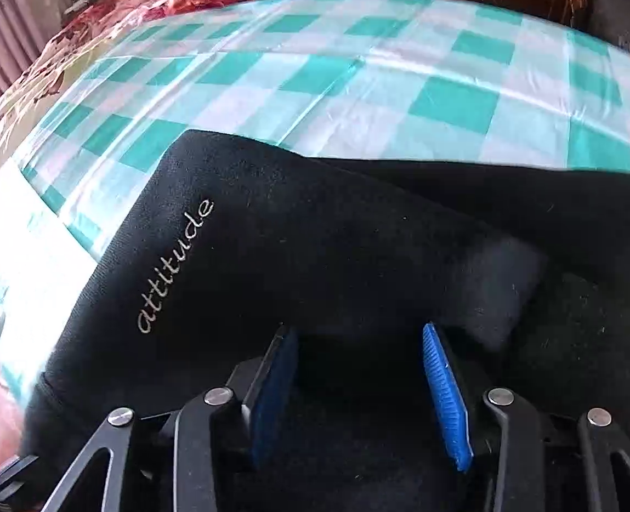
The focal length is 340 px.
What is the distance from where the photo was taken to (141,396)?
4.76 inches

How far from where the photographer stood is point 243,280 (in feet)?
0.423

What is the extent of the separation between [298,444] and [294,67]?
285 millimetres

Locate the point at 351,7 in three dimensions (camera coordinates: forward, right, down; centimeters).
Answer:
(32.8, 3.3, -30.0)

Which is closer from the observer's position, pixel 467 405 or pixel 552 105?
pixel 467 405

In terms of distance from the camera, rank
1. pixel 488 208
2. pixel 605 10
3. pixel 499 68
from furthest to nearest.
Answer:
pixel 605 10
pixel 499 68
pixel 488 208

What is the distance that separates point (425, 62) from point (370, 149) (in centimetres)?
12.0

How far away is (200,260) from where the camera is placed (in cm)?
13.5

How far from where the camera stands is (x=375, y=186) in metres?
0.126

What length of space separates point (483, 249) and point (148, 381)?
0.466ft

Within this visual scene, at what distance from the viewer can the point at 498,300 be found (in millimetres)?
104

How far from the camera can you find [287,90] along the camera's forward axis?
0.815 ft

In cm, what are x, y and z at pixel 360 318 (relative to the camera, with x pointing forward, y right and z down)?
(11.5, 1.5, 2.2)

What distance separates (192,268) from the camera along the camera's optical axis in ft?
0.442

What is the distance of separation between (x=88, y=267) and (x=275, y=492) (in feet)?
0.659

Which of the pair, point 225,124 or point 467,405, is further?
point 225,124

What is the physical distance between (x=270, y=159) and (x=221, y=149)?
0.029 m

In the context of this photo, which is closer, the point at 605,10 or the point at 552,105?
the point at 552,105

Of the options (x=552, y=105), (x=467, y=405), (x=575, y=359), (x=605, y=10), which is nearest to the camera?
(x=467, y=405)

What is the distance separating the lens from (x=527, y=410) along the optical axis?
0.061m

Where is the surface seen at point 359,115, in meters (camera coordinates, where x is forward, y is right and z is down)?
(0.214, 0.028, -0.095)

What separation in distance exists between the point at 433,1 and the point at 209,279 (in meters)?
0.413

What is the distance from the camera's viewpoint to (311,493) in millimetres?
97
